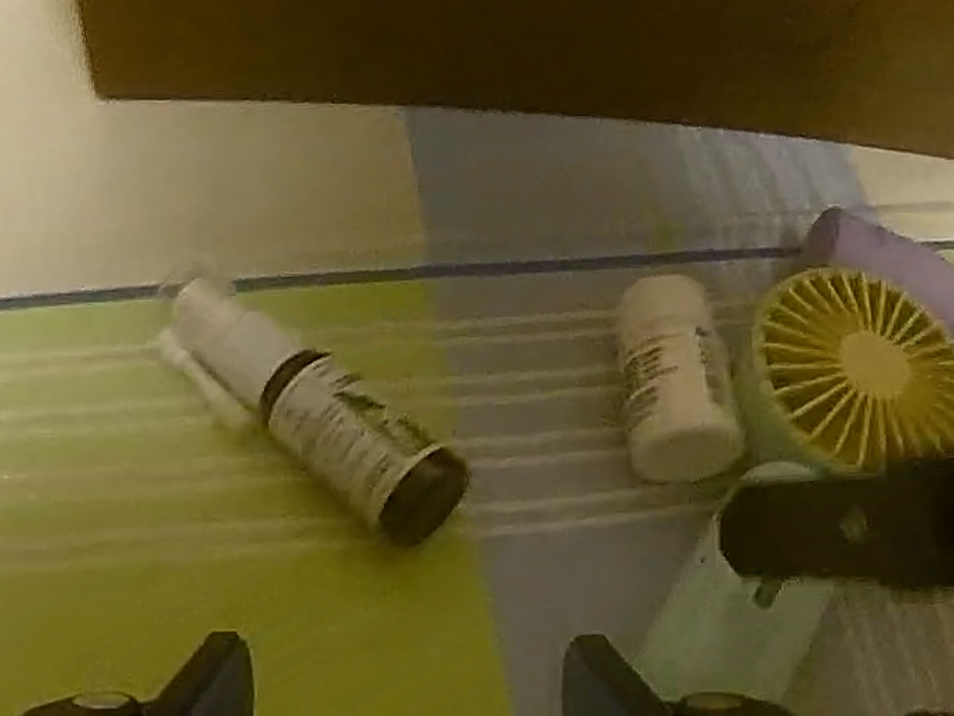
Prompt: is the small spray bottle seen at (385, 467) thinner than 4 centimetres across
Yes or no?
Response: yes

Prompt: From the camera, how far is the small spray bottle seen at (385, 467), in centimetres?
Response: about 22.0 centimetres

